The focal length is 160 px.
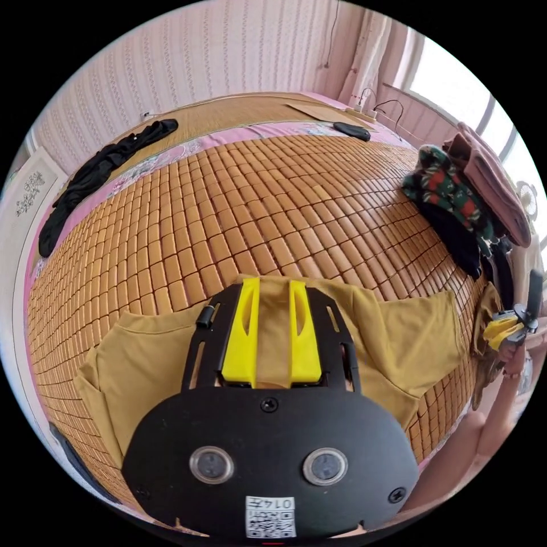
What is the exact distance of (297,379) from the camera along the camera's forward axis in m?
0.061

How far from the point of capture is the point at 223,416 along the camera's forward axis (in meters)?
0.041

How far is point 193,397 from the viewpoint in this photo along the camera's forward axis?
0.147 ft

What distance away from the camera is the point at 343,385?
0.057 m

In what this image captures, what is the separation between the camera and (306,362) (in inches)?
2.62

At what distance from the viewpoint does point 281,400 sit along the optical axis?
47 mm

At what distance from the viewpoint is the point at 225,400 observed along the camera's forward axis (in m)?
0.046

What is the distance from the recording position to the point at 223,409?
4.3cm

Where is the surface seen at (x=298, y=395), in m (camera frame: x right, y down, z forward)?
(0.009, 0.042, 0.048)

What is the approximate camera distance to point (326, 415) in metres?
0.041

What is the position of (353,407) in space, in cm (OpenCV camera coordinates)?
(2.8, 4.6, 4.2)

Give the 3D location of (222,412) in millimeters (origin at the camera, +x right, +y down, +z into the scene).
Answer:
(-18, 46, 42)
